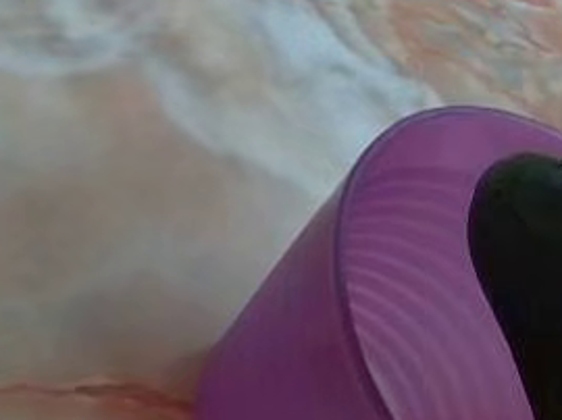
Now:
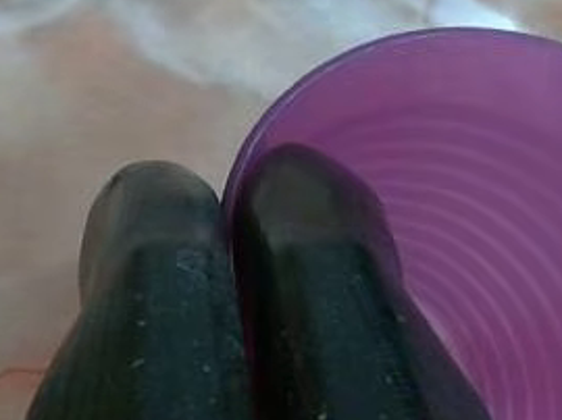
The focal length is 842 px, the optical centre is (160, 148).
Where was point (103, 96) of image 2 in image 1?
[130, 148]
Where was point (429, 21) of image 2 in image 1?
hidden
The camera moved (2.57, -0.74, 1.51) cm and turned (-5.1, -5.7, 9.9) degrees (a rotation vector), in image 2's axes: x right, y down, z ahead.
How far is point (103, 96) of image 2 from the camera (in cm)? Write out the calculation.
Same point in image 1: (130, 148)
Lens distortion: small
With the camera's turn undone = (130, 148) rotated by (5.1, 5.7, -9.9) degrees = (207, 71)
Shift in x = 207 − 103 = 104 px
Pixels from centre = 207 − 160 = 47 px
Depth = (focal length × move right − pixels from centre × move ahead) / shift = (842 × 2.57 − 47 × 1.51) / 104 = (2163.94 − 70.97) / 104 = 2092.97 / 104 = 20.1 cm
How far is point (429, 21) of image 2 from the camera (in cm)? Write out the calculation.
Same point in image 1: hidden, so can't triangulate
Estimated depth ≈ 22.8 cm
